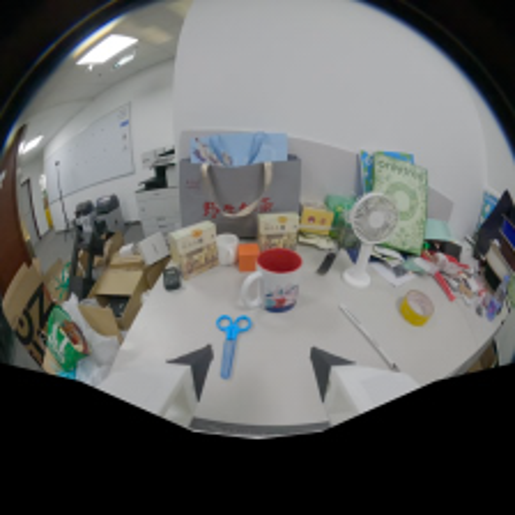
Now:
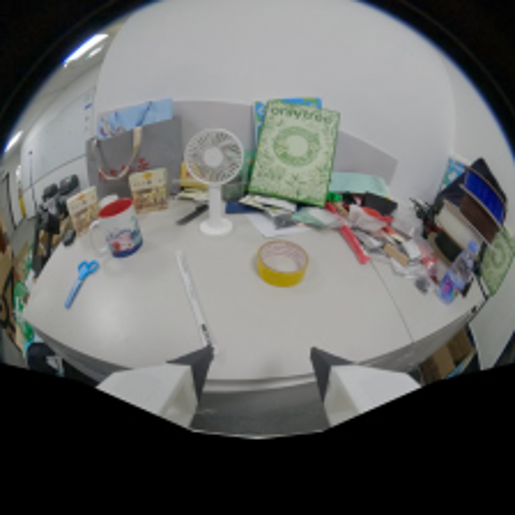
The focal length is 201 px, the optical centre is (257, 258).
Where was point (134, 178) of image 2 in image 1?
[266, 220]
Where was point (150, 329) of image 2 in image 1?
hidden
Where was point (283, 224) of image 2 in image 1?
[401, 273]
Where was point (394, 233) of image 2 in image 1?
[462, 273]
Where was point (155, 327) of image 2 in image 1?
hidden
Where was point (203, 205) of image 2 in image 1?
[330, 254]
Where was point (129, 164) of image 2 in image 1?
[256, 202]
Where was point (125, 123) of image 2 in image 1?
[231, 151]
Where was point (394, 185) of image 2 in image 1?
[450, 224]
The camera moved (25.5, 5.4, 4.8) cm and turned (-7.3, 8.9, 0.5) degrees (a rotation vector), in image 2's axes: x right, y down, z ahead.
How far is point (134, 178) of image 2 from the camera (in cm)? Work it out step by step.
Same point in image 1: (266, 220)
Lens distortion: too large to triangulate
Estimated depth ≈ 40.2 cm
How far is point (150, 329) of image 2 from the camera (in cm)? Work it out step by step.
Same point in image 1: hidden, so can't triangulate
Estimated depth ≈ 23.1 cm
